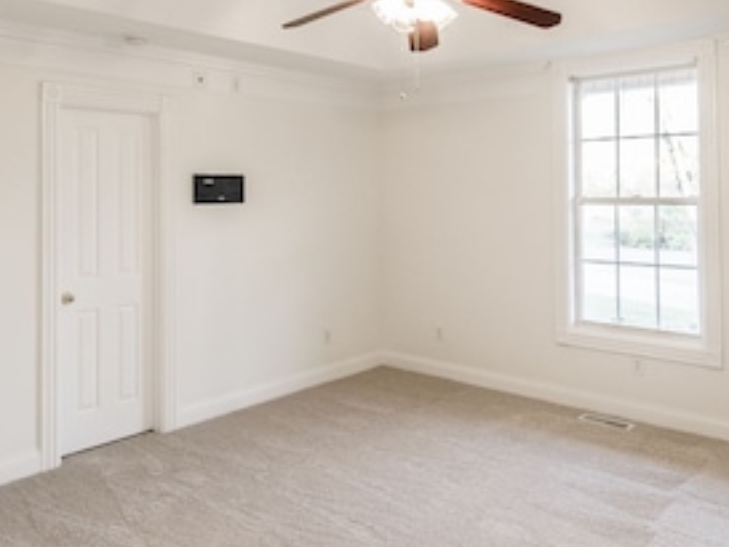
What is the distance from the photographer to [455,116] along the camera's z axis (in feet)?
18.3

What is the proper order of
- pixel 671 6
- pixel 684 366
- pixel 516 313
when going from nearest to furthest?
pixel 671 6 → pixel 684 366 → pixel 516 313

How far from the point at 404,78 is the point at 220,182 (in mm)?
1724

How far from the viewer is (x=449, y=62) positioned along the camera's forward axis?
16.8 feet

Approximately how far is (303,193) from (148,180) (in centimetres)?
130

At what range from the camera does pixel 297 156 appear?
217 inches

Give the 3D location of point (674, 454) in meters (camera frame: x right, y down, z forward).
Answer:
(1.76, 1.00, 4.22)

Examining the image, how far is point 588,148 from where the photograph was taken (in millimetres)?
4977

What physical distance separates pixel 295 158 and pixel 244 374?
161 cm

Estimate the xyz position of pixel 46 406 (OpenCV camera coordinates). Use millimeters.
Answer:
(-1723, 697, 4222)

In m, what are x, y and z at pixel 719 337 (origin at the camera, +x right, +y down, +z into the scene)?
(2.15, 0.36, 4.39)

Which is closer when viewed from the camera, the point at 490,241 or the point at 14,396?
the point at 14,396

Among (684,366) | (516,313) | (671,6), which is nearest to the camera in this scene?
(671,6)

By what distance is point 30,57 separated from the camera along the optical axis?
3.94 metres

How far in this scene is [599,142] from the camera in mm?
4927

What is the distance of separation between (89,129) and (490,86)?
2.80 meters

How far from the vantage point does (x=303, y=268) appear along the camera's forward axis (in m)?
5.65

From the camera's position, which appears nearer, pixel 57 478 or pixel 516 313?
pixel 57 478

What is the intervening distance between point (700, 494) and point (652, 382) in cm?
110

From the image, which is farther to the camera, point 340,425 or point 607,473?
point 340,425

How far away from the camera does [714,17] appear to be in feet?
12.2

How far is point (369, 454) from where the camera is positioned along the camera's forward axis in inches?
171

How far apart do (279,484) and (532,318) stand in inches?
88.9
